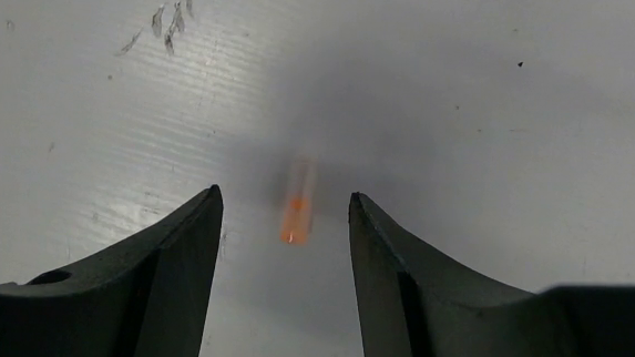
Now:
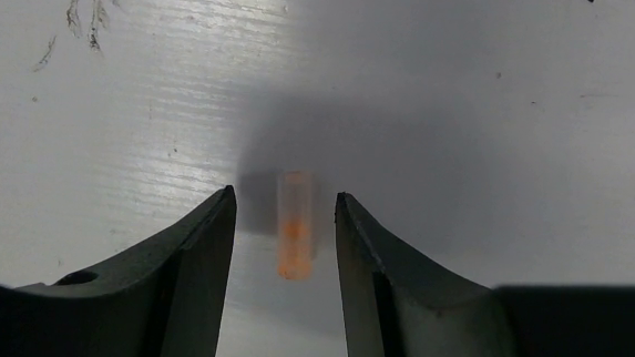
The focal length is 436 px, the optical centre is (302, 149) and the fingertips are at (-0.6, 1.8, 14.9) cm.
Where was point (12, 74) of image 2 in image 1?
[98, 56]
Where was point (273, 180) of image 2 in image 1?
[285, 163]
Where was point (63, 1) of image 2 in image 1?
[152, 8]
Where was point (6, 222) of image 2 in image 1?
[57, 176]
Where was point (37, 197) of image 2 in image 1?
[90, 157]
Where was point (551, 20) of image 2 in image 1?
[494, 75]
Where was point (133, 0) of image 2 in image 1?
[206, 15]
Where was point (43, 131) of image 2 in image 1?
[111, 103]
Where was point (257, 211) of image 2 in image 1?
[268, 187]
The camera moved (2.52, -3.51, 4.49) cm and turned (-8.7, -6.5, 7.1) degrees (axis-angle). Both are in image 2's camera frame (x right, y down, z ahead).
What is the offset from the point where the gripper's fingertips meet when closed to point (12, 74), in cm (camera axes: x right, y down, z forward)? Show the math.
Match in image 1: (98, 56)
Lens distortion: small
With the camera's turn undone = (98, 56) rotated by (8.7, 6.5, -7.1) degrees = (135, 14)
Parallax in x = 135 - 12 = 123 px
Pixels from centre = 135 - 302 = -167 px
Depth = (focal length × move right - pixels from centre × move ahead) / parallax = (436 × 2.52 - (-167) × 4.49) / 123 = (1098.72 - (-749.83)) / 123 = 1848.55 / 123 = 15.0 cm
Right of the camera = (x - centre x) × depth / focal length = (12 - 302) × 15.0 / 436 = -10.0 cm
Down from the camera = (y - centre y) × depth / focal length = (74 - 149) × 15.0 / 436 = -2.6 cm
From the fingertips = (right, down, depth) - fingertips = (-10.0, -2.6, 15.0) - (-0.6, 1.8, 14.9) = (-9.4, -4.4, 0.1) cm
Would the fingertips close on that exact spot? no
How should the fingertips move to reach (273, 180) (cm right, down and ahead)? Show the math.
Match in image 1: (285, 163)
Lens distortion: small
With the camera's turn undone = (285, 163) rotated by (8.7, 6.5, -7.1) degrees = (332, 96)
Parallax in y = 96 - 180 = -84 px
Pixels from centre = 96 - 149 = -53 px
Depth = (focal length × move down - pixels from centre × move ahead) / parallax = (436 × (-3.51) - (-53) × 4.49) / (-84) = (-1530.36 - (-237.97)) / (-84) = -1292.39 / (-84) = 15.4 cm
Right of the camera = (x - centre x) × depth / focal length = (273 - 302) × 15.4 / 436 = -1.0 cm
Down from the camera = (y - centre y) × depth / focal length = (180 - 149) × 15.4 / 436 = 1.1 cm
From the fingertips = (right, down, depth) - fingertips = (-1.0, 1.1, 15.4) - (-0.6, 1.8, 14.9) = (-0.4, -0.7, 0.5) cm
Would the fingertips close on that exact spot? maybe
